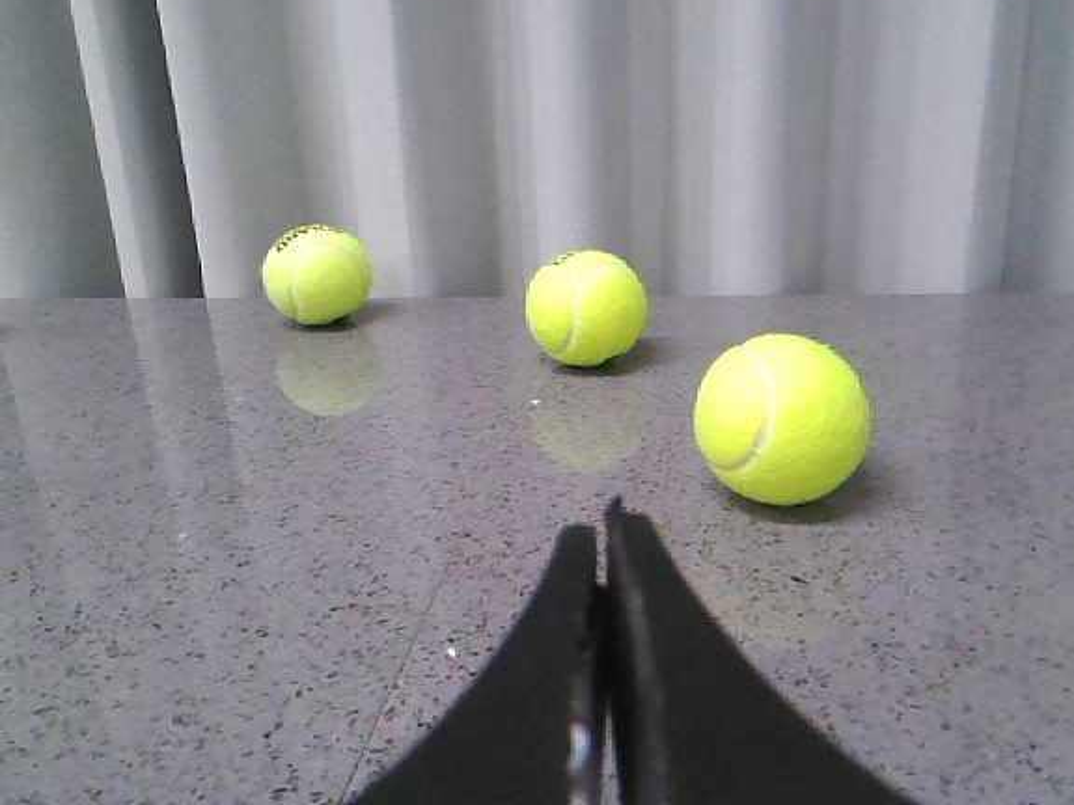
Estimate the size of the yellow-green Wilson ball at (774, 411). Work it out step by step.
Physical size ≈ 6.5 cm
Endpoints: (720, 357), (844, 481)
Size in pixels = √((844 - 720)² + (481 - 357)²) = 175 px
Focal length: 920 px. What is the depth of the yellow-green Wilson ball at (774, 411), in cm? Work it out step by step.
Distance from the camera = focal length × physical size / size in pixels = 920 × 6.5 / 175 = 34.2 cm
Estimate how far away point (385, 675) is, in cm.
27.2
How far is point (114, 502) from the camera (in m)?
0.38
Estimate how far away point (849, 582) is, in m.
0.31
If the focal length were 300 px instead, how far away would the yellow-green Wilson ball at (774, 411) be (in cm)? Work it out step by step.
Distance from the camera = focal length × physical size / size in pixels = 300 × 6.5 / 175 = 11.1 cm
